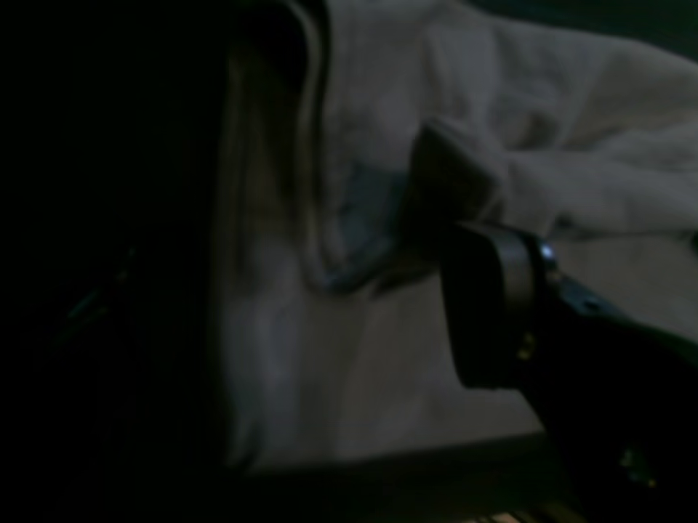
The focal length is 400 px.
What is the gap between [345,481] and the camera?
0.150 meters

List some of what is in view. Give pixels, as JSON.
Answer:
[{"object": "T-shirt", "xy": [584, 167]}]

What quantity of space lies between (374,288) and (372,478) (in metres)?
0.080

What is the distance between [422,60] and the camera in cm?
13.3

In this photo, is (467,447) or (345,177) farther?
(467,447)

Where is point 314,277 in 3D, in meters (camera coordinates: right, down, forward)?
(-0.012, 0.006, 0.139)

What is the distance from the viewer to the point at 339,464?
150 millimetres

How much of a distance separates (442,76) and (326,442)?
13.7 centimetres

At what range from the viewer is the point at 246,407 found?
5.41 inches

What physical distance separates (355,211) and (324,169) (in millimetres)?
22

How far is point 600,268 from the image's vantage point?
162mm

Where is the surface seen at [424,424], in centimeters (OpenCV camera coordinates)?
(3.1, 6.7, 16.4)

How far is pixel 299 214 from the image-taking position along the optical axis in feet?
0.464

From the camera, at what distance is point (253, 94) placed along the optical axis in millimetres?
139

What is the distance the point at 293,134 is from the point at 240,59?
1.22 inches

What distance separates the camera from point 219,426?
13.4 cm

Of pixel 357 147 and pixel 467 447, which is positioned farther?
pixel 467 447
